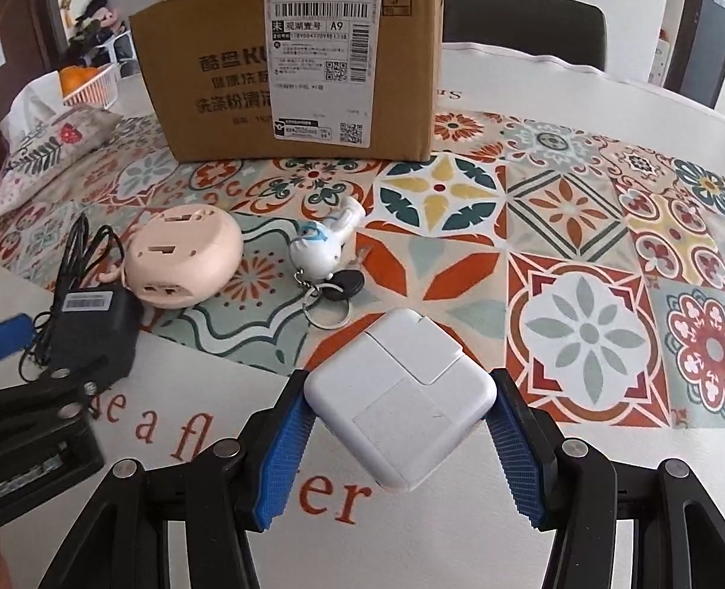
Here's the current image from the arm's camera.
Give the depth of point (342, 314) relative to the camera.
18.0 centimetres

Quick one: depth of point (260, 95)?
22.9 centimetres

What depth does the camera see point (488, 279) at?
18.6 centimetres

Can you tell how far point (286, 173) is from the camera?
26.5 centimetres

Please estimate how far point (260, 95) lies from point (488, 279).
19.9 centimetres

